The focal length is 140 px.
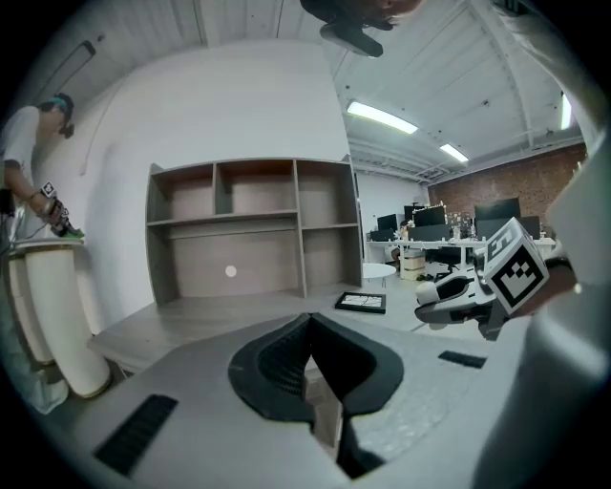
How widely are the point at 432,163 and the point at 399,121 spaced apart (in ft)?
9.38

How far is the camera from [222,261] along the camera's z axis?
1.914ft

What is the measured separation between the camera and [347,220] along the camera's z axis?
67.5 cm

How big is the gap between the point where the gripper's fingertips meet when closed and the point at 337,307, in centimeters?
36.5

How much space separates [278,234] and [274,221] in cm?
6.2

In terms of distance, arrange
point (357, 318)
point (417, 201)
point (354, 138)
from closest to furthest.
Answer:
point (357, 318) < point (354, 138) < point (417, 201)

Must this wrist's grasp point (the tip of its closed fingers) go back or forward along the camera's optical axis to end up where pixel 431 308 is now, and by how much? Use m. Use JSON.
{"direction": "forward", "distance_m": 0.059}

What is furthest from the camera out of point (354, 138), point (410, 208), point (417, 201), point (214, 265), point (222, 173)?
point (417, 201)

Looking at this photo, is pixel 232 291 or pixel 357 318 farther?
pixel 232 291

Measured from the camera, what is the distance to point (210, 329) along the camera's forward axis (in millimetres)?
322

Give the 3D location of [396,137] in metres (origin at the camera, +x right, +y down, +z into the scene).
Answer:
(1.819, -2.179, 2.297)

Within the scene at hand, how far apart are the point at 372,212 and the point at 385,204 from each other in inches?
21.25

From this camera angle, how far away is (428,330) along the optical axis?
256 mm

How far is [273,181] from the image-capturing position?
2.089 feet

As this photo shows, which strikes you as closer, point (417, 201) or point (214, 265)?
point (214, 265)

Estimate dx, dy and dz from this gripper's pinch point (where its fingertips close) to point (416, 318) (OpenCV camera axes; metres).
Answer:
(0.280, 0.145, 0.195)

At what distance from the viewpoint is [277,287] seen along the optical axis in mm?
643

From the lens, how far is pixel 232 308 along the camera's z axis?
459 millimetres

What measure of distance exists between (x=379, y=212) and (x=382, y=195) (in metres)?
0.55

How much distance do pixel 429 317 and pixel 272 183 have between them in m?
0.70

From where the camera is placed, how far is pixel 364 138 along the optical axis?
7.929ft

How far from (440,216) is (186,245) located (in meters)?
2.96

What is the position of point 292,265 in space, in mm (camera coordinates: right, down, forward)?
(-69, 104, 658)

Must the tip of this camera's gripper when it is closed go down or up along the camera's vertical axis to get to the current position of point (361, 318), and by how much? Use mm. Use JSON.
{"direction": "down", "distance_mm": 153}

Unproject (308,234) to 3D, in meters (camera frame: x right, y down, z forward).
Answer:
(0.005, -0.042, 0.671)

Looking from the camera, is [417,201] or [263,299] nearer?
[263,299]

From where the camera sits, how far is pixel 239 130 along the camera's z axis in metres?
0.59
